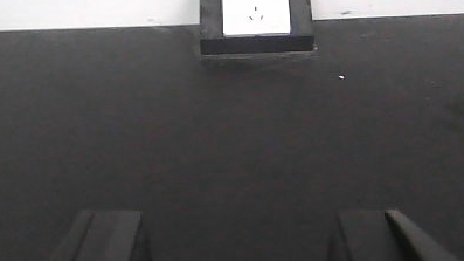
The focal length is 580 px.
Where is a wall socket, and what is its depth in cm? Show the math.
Location: (255, 0)
Edges: (223, 7), (288, 5)
Apparent size = √((288 - 223)² + (7 - 5)²) = 65 px
Physical size ≈ 8.5 cm
Depth = focal length × physical size / apparent size = 580 × 8.5 / 65 = 75.8 cm
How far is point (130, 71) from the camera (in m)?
0.715
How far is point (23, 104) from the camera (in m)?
0.662
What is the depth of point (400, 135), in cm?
59.5
